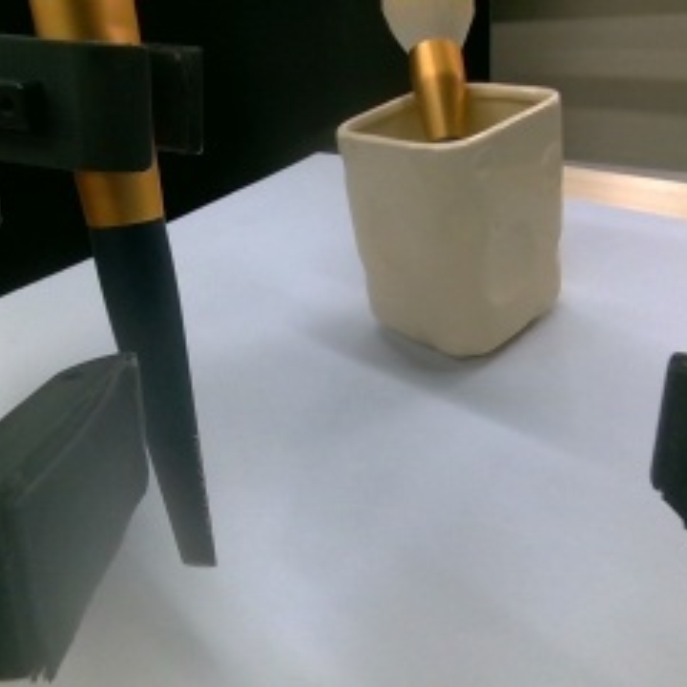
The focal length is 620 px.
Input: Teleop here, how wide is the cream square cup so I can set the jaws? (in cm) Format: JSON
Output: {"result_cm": 9.6}
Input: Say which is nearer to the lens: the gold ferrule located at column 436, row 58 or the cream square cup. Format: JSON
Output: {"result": "cream square cup"}
